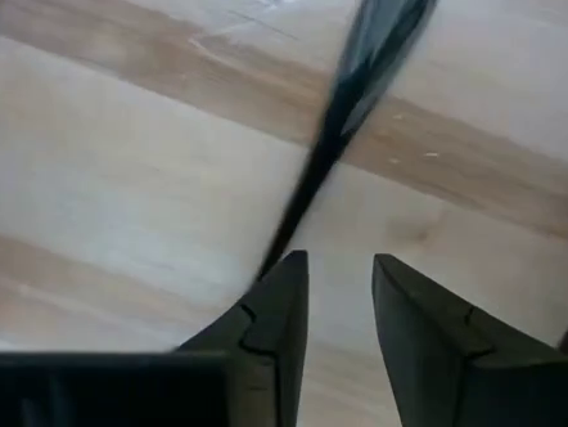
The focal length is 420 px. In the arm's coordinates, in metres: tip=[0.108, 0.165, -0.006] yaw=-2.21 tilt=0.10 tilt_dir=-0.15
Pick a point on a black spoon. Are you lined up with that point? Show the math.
Black spoon: pixel (399, 1)
Going straight down, the gripper lands at: (341, 253)
Offset right in the image ≈ 0.012 m
Offset up in the image ≈ 0.066 m
Image right, in the arm's axes = (cos(yaw), sin(yaw)) = (cos(-2.21), sin(-2.21)) = (-0.597, -0.803)
Image up, in the arm's axes = (-sin(yaw), cos(yaw)) = (0.803, -0.597)
Move = offset right × image right + offset up × image up = 0.012 × (-0.597, -0.803) + 0.066 × (0.803, -0.597) = (0.046, -0.049) m
Target = tip + move = (0.108, 0.165) + (0.046, -0.049) = (0.154, 0.116) m
Distance to move = √(0.046² + (-0.049)²) = 0.067 m
Lined up (within 0.02 m)? 0.067 ≥ 0.02, so no
